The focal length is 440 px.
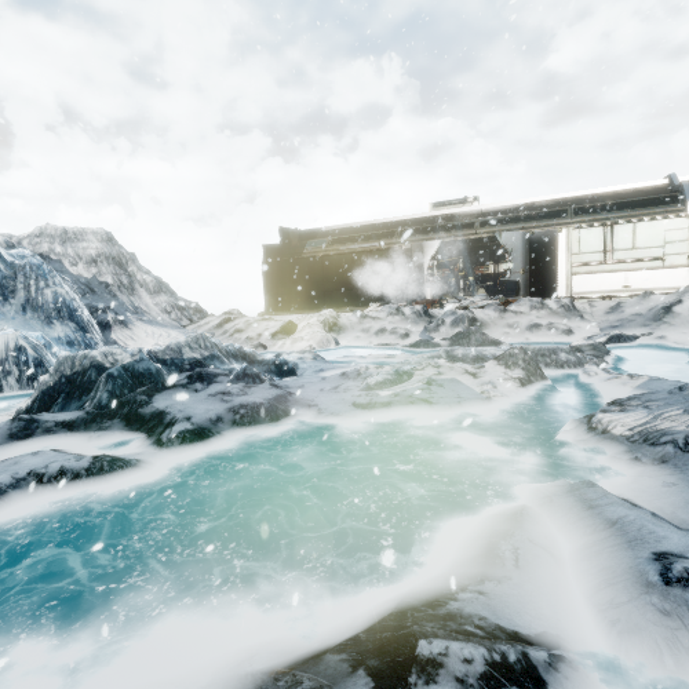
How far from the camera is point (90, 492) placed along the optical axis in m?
4.33

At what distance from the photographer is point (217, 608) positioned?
281 centimetres

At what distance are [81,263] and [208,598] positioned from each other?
798 inches

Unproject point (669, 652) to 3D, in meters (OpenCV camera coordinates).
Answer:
(1.55, 1.48, 2.17)

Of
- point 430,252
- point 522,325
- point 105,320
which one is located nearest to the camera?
point 522,325

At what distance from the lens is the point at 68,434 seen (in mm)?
6056

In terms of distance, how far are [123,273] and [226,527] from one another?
18984 mm

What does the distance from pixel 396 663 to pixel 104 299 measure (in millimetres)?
19695

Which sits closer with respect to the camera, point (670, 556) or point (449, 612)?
point (449, 612)

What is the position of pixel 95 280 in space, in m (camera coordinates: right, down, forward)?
(-10.94, -2.81, 18.86)

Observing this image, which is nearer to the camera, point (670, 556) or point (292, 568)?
point (670, 556)

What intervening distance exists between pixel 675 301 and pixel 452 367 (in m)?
9.66

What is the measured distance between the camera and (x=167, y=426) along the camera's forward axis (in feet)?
18.8

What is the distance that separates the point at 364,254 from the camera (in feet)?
69.2

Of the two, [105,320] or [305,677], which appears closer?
[305,677]

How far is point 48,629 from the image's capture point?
8.81 ft

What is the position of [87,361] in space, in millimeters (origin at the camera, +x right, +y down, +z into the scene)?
(-4376, 294, 7264)

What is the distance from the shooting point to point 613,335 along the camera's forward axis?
12.2 meters

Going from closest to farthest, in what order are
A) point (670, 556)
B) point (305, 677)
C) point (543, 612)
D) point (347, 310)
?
point (305, 677) → point (543, 612) → point (670, 556) → point (347, 310)

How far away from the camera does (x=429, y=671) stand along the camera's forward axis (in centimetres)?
177

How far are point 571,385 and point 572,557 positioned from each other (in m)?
6.07

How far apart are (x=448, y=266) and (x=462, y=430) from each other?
2359 cm

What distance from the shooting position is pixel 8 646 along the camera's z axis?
2.51 m
